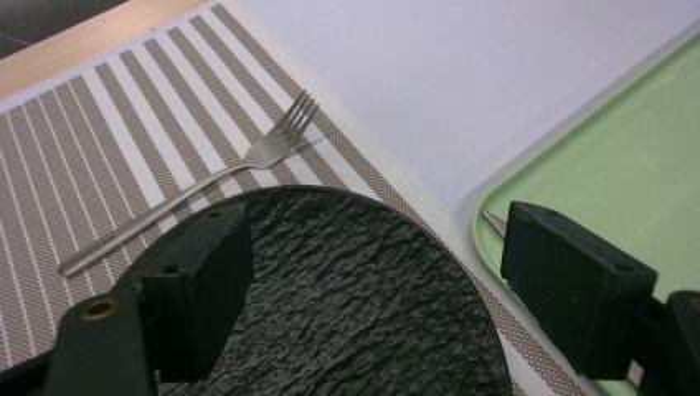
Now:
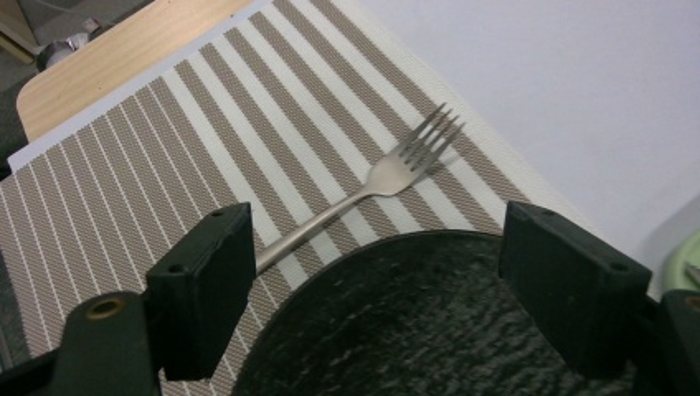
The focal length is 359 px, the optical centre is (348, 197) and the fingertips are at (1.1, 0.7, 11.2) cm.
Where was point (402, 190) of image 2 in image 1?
[273, 163]
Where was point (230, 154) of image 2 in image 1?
[132, 136]
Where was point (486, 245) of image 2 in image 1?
[328, 196]
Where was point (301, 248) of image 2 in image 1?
[179, 206]
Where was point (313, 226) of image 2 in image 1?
[194, 191]
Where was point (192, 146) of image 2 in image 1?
[99, 130]
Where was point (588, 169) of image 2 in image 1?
[425, 146]
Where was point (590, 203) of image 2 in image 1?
[424, 172]
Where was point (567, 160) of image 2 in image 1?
[409, 140]
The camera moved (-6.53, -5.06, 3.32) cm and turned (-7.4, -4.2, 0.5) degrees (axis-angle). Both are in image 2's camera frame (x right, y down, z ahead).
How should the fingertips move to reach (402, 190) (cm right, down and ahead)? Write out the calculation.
Same point in image 1: (273, 163)
Lens distortion: small
Corrected for the turn = (273, 163) rotated by (7.4, 4.2, -0.5) degrees = (298, 117)
Parallax in x = 298 - 402 = -104 px
Pixels from centre = 298 - 348 = -50 px
Depth = (focal length × move right - pixels from centre × move ahead) / parallax = (359 × (-6.53) - (-50) × 3.32) / (-104) = (-2344.27 - (-166)) / (-104) = -2178.27 / (-104) = 20.9 cm
Right of the camera = (x - centre x) × depth / focal length = (402 - 348) × 20.9 / 359 = 3.1 cm
Down from the camera = (y - centre y) × depth / focal length = (190 - 197) × 20.9 / 359 = -0.4 cm
From the fingertips = (right, down, depth) - fingertips = (3.1, -0.4, 20.9) - (1.1, 0.7, 11.2) = (2.0, -1.1, 9.7) cm
If I closed now, would that point be between the fingertips? no
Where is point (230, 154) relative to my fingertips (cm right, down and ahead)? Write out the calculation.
Same point in image 1: (132, 136)
Lens distortion: small
Corrected for the turn = (132, 136) rotated by (7.4, 4.2, -0.5) degrees = (160, 92)
Parallax in x = 160 - 230 = -70 px
Pixels from centre = 160 - 348 = -188 px
Depth = (focal length × move right - pixels from centre × move ahead) / parallax = (359 × (-6.53) - (-188) × 3.32) / (-70) = (-2344.27 - (-624.16)) / (-70) = -1720.11 / (-70) = 24.6 cm
Right of the camera = (x - centre x) × depth / focal length = (230 - 348) × 24.6 / 359 = -8.1 cm
Down from the camera = (y - centre y) × depth / focal length = (154 - 197) × 24.6 / 359 = -2.9 cm
From the fingertips = (right, down, depth) - fingertips = (-8.1, -2.9, 24.6) - (1.1, 0.7, 11.2) = (-9.2, -3.6, 13.4) cm
If I closed now, would that point be between the fingertips? no
